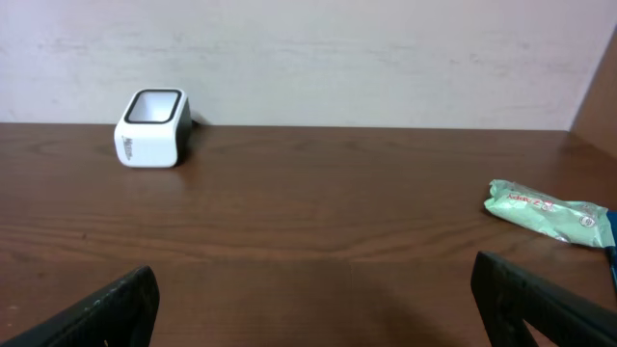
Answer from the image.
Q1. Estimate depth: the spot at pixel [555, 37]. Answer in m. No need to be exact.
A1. 0.53 m.

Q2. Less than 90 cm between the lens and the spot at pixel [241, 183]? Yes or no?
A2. Yes.

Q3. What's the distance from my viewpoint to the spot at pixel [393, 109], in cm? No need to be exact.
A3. 59 cm.

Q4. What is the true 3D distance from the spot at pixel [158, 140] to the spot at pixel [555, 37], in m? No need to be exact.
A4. 0.66 m.

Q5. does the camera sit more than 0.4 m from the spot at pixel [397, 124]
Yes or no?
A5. Yes.

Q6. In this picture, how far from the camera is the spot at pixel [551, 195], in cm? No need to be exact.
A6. 44 cm.

